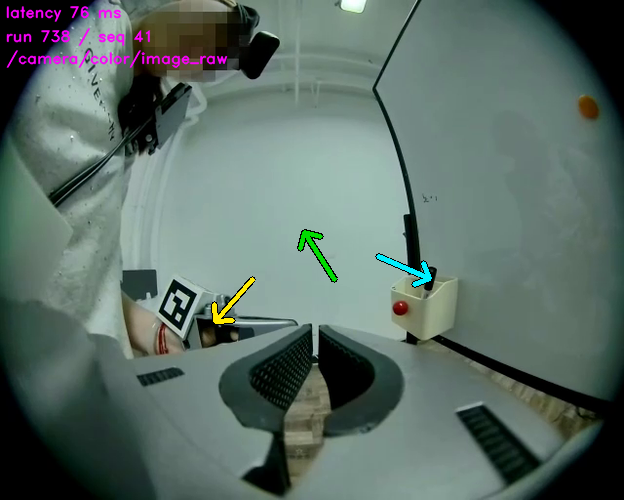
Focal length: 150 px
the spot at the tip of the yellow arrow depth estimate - 0.15m
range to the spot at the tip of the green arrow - 1.44m
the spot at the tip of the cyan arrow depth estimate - 0.21m
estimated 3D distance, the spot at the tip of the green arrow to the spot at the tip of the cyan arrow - 1.28m
